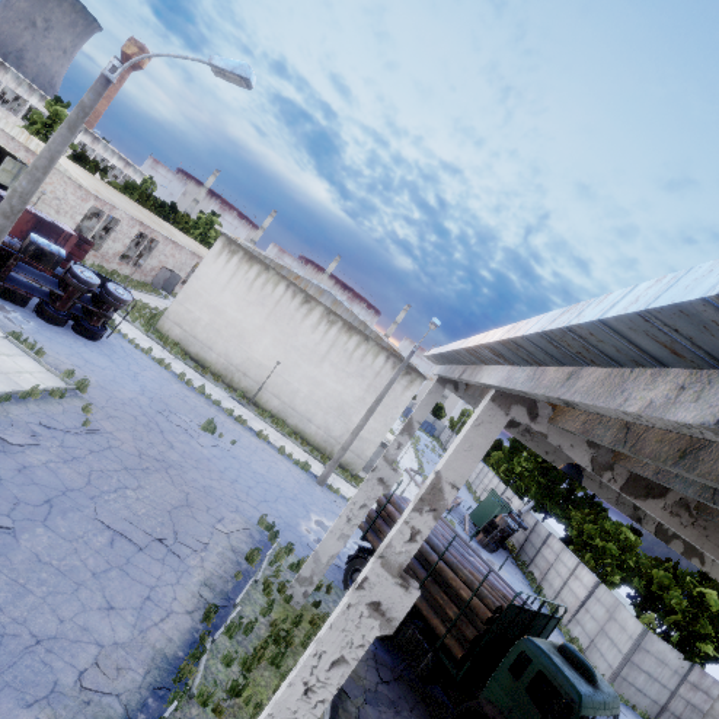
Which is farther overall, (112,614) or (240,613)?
(240,613)

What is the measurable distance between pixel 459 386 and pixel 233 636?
839cm

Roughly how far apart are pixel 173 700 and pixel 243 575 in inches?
190

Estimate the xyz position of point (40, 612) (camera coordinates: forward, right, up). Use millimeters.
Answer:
(8609, -5678, -4471)

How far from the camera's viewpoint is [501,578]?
15.5 meters

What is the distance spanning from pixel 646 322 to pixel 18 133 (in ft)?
139

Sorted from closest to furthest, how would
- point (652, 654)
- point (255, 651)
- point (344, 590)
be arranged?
point (255, 651), point (344, 590), point (652, 654)

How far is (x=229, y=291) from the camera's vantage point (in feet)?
100

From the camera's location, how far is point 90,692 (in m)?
7.93

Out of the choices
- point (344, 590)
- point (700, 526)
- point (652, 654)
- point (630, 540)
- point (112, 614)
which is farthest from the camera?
point (630, 540)

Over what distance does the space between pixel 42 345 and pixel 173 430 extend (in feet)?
18.3

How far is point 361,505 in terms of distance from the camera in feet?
44.3

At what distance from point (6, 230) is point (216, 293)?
21.6 metres

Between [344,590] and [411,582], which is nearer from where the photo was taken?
[411,582]

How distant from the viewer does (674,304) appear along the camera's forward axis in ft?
5.83

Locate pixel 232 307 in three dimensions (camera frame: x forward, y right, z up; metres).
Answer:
(30.60, -8.31, 3.45)

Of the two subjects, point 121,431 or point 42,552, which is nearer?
point 42,552

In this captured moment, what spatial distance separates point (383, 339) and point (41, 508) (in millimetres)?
21602

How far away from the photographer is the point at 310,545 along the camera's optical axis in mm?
17530

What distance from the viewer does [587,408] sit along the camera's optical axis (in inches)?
126

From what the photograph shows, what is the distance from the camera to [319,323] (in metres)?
30.3

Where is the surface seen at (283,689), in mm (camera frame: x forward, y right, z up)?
(6642, -1053, -4550)

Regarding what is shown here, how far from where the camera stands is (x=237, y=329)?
3058cm
